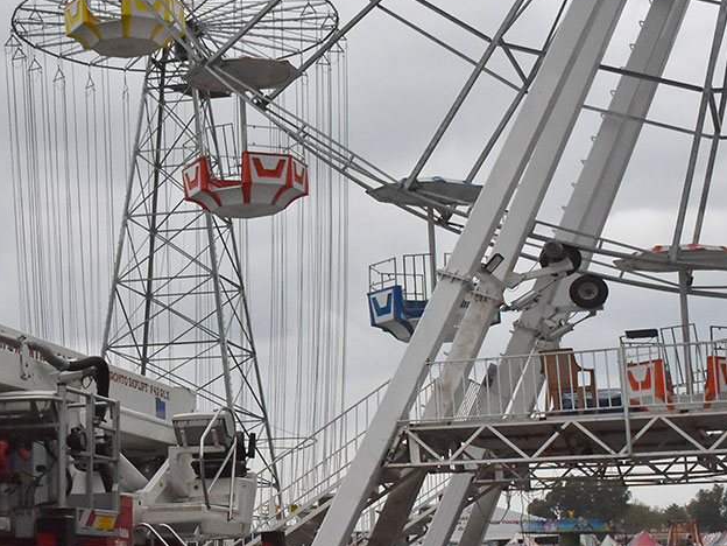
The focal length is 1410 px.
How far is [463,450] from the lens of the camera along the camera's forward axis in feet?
64.4

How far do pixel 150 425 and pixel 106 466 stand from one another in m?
3.35

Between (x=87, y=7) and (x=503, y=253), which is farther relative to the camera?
(x=87, y=7)

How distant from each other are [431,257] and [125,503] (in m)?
10.9

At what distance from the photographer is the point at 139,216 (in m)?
41.2

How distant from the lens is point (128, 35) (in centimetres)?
2940

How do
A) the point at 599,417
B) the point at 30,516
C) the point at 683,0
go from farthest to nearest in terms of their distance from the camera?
1. the point at 683,0
2. the point at 599,417
3. the point at 30,516

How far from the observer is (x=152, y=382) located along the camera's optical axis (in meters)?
16.8

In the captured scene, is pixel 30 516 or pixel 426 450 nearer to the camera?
pixel 30 516

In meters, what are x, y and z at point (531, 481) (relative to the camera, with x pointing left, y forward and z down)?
(-2.58, 22.13, 3.20)

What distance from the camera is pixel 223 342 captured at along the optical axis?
3991cm

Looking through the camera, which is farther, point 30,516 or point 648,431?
point 648,431

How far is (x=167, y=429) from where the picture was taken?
1647cm

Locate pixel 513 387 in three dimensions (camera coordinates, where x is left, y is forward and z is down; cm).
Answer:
(-225, 2168, 173)

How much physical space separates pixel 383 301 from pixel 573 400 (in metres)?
10.3

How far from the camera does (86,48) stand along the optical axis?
3072cm

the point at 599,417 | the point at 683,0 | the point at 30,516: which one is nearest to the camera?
the point at 30,516

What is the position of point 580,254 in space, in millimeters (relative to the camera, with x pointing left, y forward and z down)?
(-3259, 21722, -274)

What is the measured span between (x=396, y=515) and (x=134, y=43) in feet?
44.2

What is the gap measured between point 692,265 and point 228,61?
9266 millimetres

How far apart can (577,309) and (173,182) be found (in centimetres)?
2011

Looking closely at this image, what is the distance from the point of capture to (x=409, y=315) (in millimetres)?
29111

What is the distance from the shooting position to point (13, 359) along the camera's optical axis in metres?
12.4
